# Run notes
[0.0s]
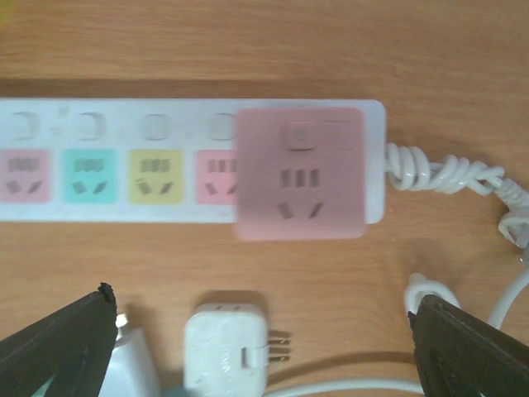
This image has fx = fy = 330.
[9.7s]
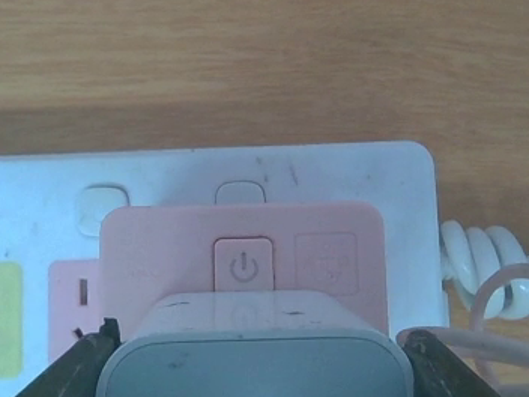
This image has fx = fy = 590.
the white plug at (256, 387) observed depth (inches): 3.2
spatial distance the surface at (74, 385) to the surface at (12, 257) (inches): 4.6
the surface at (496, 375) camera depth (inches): 7.8
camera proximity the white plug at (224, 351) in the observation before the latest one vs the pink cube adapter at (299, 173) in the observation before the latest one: pink cube adapter
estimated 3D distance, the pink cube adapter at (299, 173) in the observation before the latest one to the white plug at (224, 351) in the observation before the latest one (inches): 5.7
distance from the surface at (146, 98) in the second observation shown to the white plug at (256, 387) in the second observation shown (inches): 5.8
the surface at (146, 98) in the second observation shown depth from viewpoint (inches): 8.3
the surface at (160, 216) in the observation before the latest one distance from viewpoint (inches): 8.0
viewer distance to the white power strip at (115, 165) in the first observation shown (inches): 8.0
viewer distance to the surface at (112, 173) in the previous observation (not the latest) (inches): 8.0
